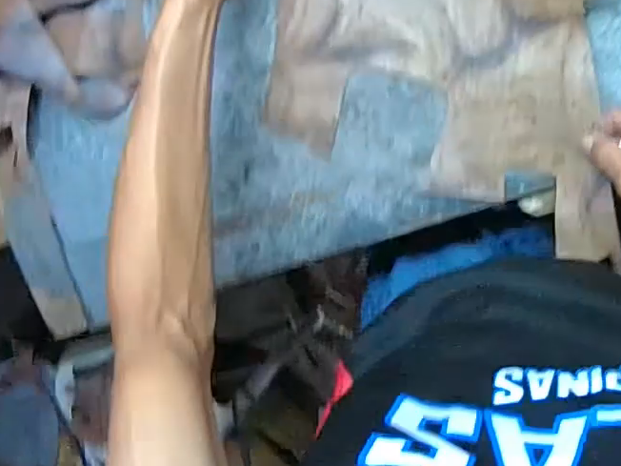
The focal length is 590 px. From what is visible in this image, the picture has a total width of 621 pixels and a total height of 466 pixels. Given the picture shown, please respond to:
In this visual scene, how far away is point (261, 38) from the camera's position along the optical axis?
0.492 metres

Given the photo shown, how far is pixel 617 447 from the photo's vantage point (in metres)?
0.241

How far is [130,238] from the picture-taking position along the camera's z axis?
36.2 centimetres

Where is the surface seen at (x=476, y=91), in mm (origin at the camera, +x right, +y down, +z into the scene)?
(131, -115, 450)

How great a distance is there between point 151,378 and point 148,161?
13.7 centimetres

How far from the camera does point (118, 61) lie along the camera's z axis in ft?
1.745

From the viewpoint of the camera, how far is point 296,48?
485mm

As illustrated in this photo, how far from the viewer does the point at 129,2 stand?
522 millimetres

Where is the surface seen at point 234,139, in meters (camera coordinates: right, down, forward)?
(-0.070, -0.083, 0.522)

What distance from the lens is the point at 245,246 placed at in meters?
0.545

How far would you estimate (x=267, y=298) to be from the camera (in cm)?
139.1

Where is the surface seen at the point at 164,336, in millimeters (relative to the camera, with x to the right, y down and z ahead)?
(-91, 61, 346)

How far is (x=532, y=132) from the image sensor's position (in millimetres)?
438
